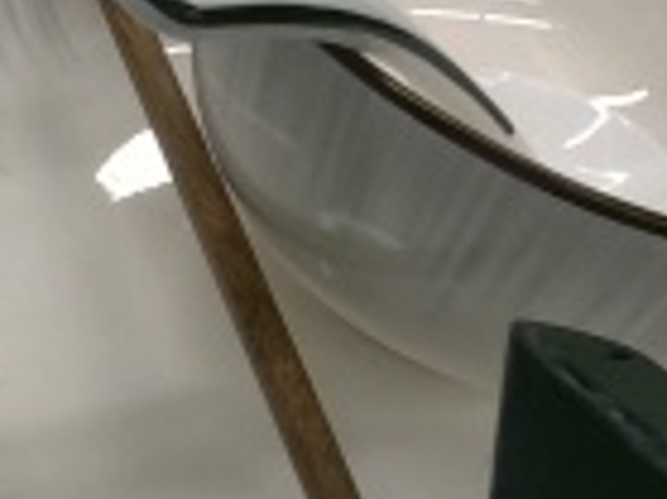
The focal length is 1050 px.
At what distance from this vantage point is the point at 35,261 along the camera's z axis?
169mm

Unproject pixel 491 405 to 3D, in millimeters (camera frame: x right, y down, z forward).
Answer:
(25, 26, 180)

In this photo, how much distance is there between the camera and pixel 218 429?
159 millimetres

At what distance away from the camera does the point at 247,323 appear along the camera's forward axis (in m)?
0.14

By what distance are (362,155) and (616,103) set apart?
0.265ft

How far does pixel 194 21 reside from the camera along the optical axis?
0.09 metres

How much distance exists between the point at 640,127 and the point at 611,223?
78 millimetres

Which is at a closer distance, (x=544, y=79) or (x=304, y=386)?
(x=304, y=386)

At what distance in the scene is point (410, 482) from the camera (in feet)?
0.54

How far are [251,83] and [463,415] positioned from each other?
7.2 centimetres

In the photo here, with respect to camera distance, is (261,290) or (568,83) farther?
(568,83)

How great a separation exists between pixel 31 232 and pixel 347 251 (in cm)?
6.4

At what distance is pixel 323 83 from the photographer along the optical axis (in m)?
0.12

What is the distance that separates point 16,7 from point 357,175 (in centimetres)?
9.4

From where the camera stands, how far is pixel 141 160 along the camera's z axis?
192 mm

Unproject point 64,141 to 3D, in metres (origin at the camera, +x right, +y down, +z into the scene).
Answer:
(-0.049, -0.020, 0.188)

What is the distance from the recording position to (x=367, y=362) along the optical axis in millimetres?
177

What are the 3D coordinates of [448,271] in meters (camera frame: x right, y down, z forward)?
(0.013, 0.003, 0.129)

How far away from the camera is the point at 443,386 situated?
7.06 inches

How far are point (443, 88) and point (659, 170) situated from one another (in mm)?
67

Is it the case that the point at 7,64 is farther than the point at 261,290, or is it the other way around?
the point at 7,64
